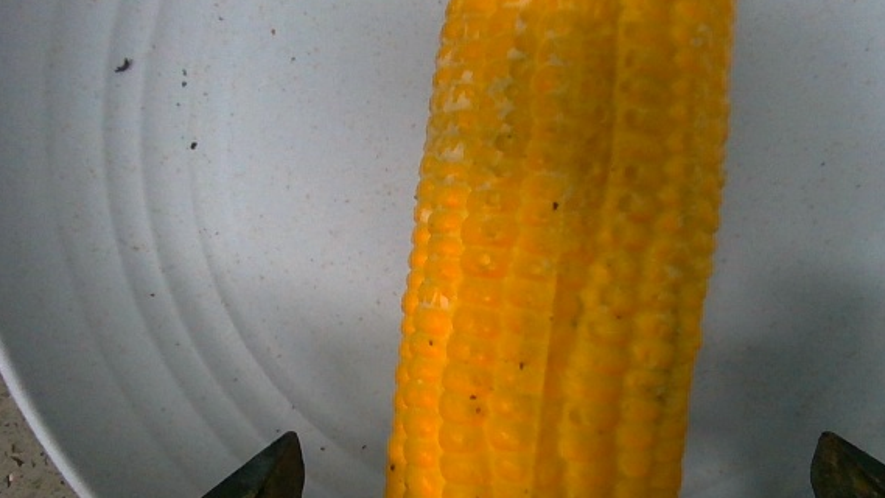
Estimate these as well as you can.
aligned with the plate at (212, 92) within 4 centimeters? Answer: No
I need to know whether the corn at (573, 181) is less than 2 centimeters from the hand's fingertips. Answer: No
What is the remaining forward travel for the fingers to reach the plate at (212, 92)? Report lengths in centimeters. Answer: 5.7
